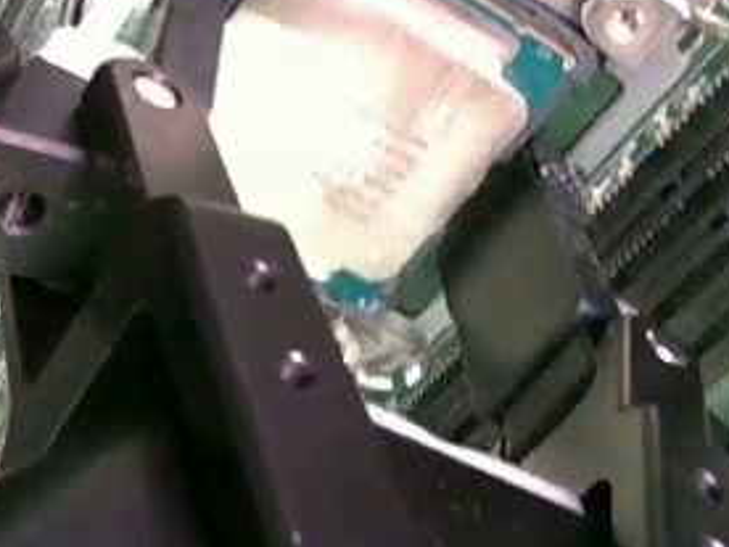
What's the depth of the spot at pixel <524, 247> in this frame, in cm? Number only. 14
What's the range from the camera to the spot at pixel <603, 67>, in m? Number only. 0.15
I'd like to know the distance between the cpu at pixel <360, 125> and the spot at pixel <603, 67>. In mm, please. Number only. 35
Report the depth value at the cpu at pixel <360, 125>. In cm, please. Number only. 15
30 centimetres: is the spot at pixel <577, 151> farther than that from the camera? No
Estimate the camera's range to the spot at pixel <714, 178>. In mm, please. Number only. 161
